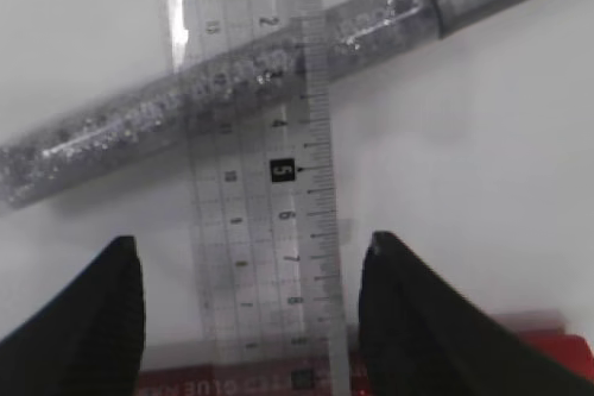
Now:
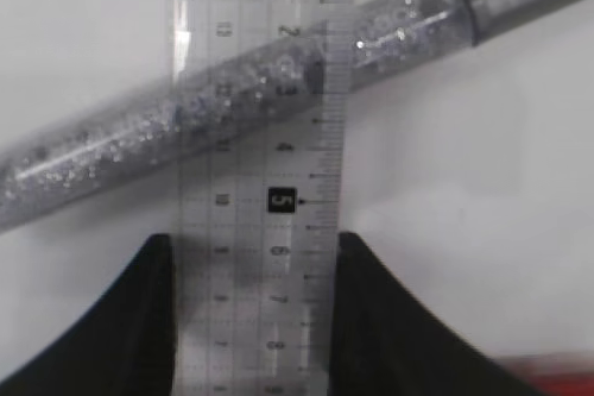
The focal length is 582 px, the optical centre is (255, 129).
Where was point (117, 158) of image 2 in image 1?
[132, 140]
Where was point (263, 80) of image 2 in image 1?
[259, 70]
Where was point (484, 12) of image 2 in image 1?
[448, 9]
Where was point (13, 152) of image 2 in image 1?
[38, 135]
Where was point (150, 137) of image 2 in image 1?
[162, 121]
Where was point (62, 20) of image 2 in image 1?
[81, 19]
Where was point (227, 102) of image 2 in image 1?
[228, 91]
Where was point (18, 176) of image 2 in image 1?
[44, 156]
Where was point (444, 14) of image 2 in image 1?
[414, 11]
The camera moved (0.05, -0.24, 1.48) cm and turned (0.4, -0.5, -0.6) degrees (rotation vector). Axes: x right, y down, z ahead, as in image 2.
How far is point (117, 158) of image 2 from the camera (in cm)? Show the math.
In image 1: (132, 140)
Lens distortion: small
Corrected for the turn = (132, 140) rotated by (-0.4, 0.5, 0.6) degrees = (137, 143)
Parallax in x = 137 − 117 = 20 px
Pixels from centre = 137 − 255 = -118 px
Depth = (focal length × move right − pixels from centre × move ahead) / parallax = (582 × 0.05 − (-118) × 1.48) / 20 = (29.1 − (-174.64)) / 20 = 203.74 / 20 = 10.2 cm
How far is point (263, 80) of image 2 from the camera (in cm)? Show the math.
In image 1: (259, 70)
Lens distortion: small
Corrected for the turn = (259, 70) rotated by (-0.4, 0.5, 0.6) degrees = (265, 74)
Parallax in y = 74 − 80 = -6 px, too small to triangulate
Depth by eye ≈ 9.5 cm
